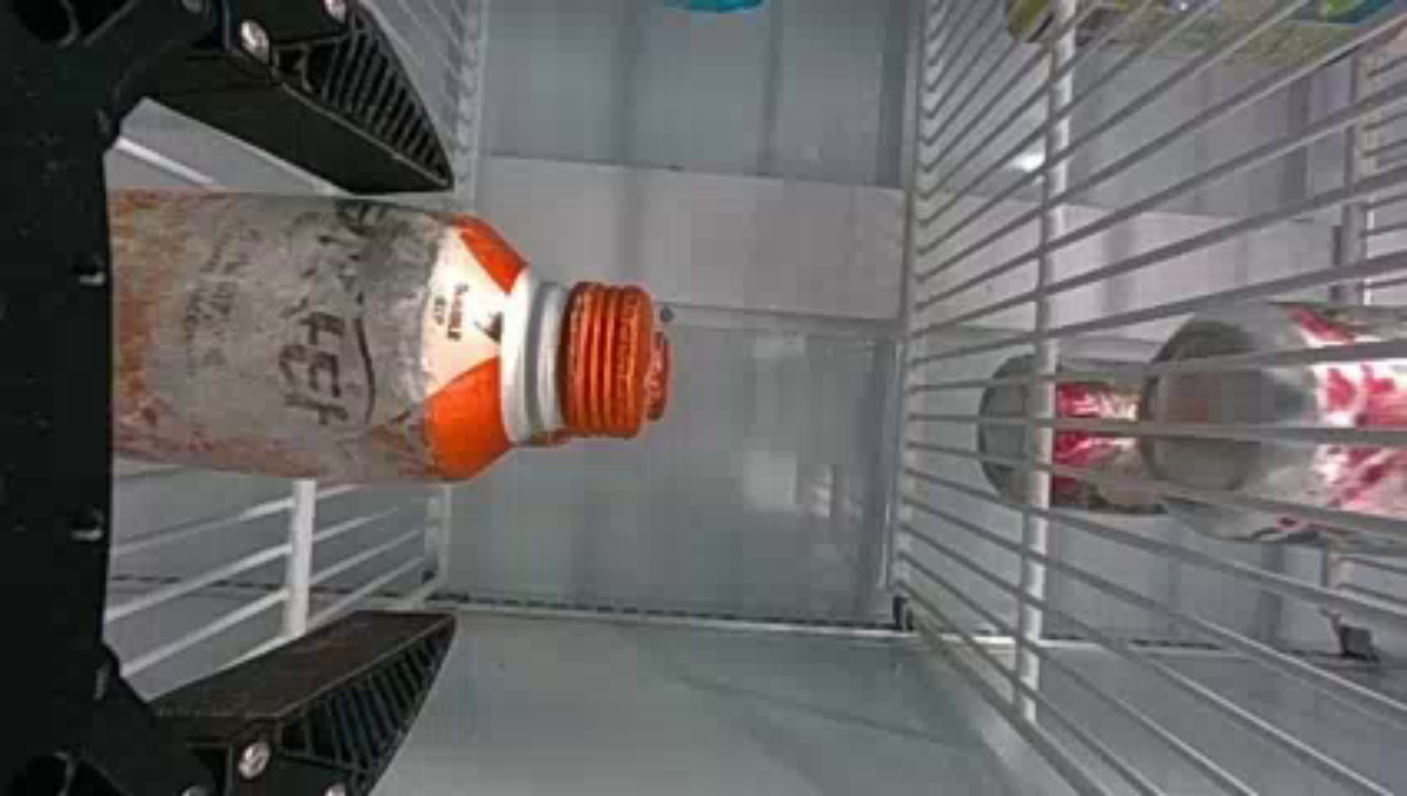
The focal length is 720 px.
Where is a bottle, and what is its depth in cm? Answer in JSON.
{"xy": [313, 333], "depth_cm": 14.7}
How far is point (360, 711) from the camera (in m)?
0.139
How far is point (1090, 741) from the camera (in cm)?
22.7
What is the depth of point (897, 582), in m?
0.438
